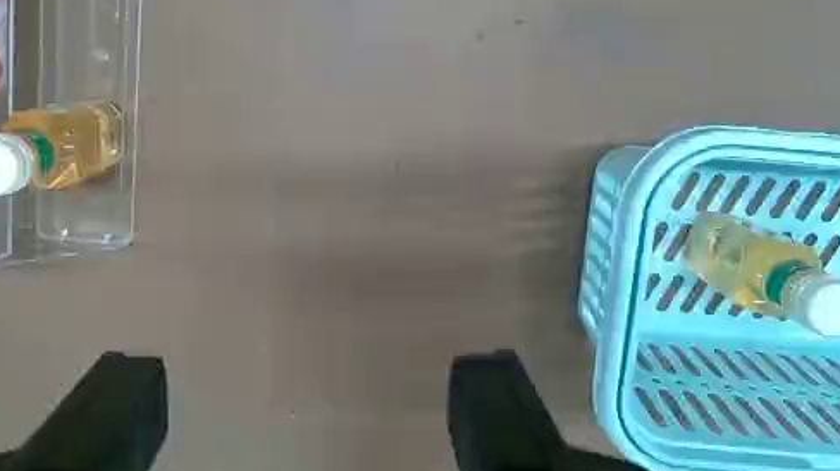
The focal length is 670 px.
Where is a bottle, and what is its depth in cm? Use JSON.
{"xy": [768, 274], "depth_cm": 47.4}
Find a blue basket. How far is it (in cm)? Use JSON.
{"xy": [715, 394], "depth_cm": 50.5}
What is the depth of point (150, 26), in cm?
58.0
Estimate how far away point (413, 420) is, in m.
0.62
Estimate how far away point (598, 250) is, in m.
0.54
